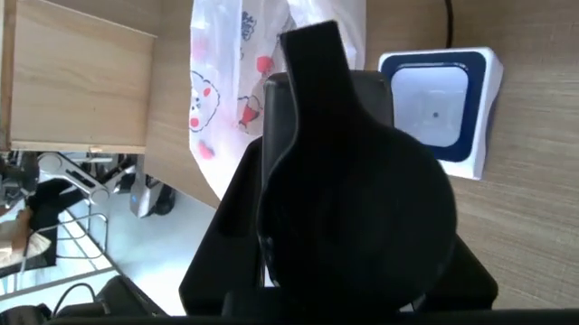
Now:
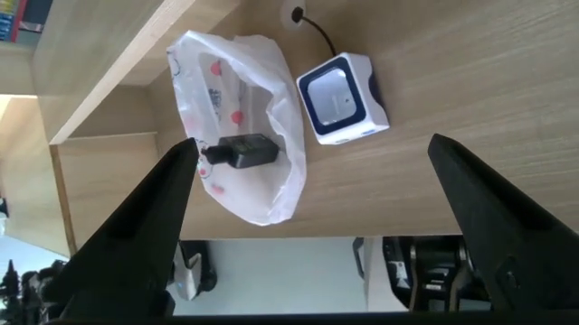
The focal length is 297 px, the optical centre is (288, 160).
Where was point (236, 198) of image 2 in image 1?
[225, 170]
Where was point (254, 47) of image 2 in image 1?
out of view
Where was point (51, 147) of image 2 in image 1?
[8, 0]
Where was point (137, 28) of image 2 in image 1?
out of view
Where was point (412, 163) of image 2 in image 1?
[490, 245]
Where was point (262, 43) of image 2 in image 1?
out of view
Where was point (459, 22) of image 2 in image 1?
out of view
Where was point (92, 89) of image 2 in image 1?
out of view
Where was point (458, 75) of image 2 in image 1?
out of view
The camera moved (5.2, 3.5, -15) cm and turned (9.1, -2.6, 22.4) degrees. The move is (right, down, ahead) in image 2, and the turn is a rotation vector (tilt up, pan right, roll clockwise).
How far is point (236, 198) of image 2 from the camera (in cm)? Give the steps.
In image 1: (225, 170)
Lens distortion: small
With the camera's turn undone = (225, 170) rotated by (-9.1, 2.6, -22.4) degrees = (255, 238)
Shift in y = 238 − 198 = 40 px
Pixels from centre = 238 − 160 = 78 px
Depth = (focal length × move down − pixels from centre × move ahead) / shift = (297 × 3.5 − 78 × (-15)) / 40 = (1039.5 − (-1170)) / 40 = 2209.5 / 40 = 55.2 cm
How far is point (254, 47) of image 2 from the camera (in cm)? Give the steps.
In image 1: out of view, so can't triangulate
Estimated depth ≈ 53.2 cm
